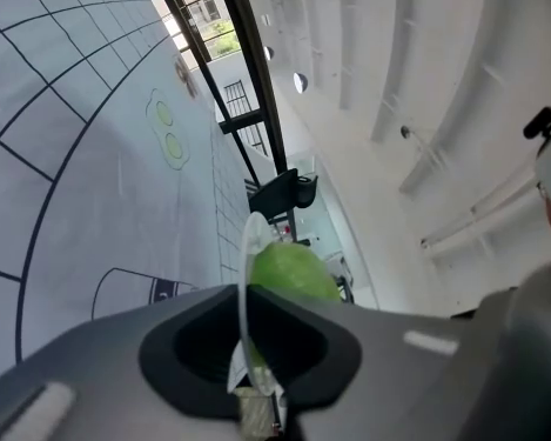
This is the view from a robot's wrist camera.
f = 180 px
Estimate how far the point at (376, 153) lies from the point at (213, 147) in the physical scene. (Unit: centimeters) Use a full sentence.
Taking depth into account, the point at (213, 147) and the point at (376, 153) are 445.8 cm apart.
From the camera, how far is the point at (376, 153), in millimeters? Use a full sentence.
The z-distance from the camera to the point at (376, 153) is 3860 mm.
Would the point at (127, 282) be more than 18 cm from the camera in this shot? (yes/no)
No
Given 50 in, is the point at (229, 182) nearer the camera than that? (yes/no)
Yes
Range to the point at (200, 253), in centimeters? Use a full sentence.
The distance between the lens and the point at (200, 253) is 26.6 cm.
